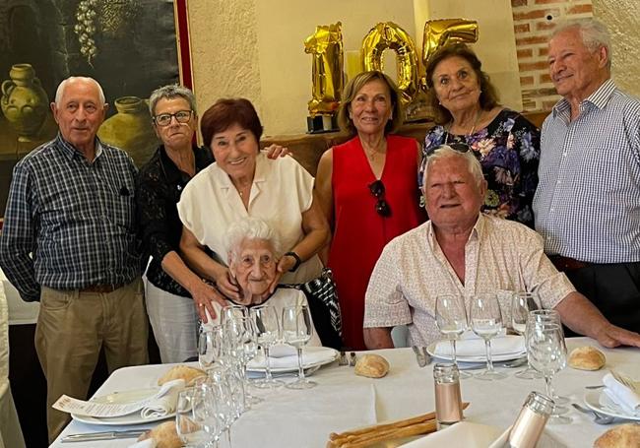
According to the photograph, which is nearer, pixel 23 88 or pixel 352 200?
pixel 352 200

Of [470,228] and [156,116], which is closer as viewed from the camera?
[470,228]

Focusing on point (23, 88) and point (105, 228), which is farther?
point (23, 88)

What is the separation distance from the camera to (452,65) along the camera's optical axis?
3223 millimetres

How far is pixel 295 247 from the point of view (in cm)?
283

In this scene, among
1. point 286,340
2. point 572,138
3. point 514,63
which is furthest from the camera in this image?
point 514,63

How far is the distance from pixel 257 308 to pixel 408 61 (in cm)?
265

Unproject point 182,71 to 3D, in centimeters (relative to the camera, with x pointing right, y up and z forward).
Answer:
(-83, 93, 468)

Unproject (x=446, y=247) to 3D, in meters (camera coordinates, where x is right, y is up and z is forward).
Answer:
(0.42, -0.08, 2.56)

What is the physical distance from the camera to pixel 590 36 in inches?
114

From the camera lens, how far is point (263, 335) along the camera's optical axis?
2021 millimetres

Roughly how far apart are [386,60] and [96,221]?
7.08 feet

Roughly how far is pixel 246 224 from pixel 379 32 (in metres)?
2.15

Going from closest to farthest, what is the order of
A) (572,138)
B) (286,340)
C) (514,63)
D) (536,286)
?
1. (286,340)
2. (536,286)
3. (572,138)
4. (514,63)

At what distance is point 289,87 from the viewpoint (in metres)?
4.70

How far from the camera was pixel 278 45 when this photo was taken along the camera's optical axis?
470cm

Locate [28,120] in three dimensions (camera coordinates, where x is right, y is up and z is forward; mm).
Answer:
(-1750, 620, 4617)

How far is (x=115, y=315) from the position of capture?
10.9ft

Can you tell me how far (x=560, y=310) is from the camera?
235 centimetres

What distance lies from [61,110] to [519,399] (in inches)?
94.6

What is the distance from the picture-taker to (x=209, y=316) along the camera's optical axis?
2.64 m

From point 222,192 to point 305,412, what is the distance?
126 cm

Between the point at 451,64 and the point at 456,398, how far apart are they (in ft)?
6.60
